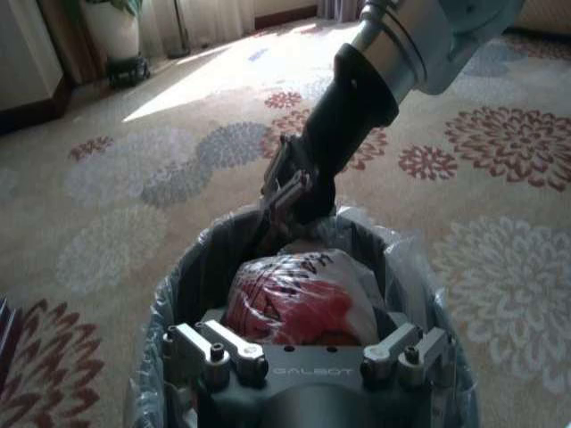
Operator: Pixel 202,60 vs pixel 101,149: how much deeper into the scene is the first in m?
Robot: Estimated 1.0 m.
Operator: Which is closest to the camera between pixel 25,308 and pixel 240,82?
Robot: The closer one is pixel 25,308.
Operator: If you stretched a string from pixel 309,89 straight to pixel 25,308, how long would it be in m?
Robot: Approximately 1.5 m.
Operator: Compare pixel 309,89 with pixel 518,28: which one is closer to the camera?
Robot: Looks like pixel 309,89.
Operator: How far is pixel 335,40 from where the picture was taken in m?
Robot: Depth: 2.5 m.
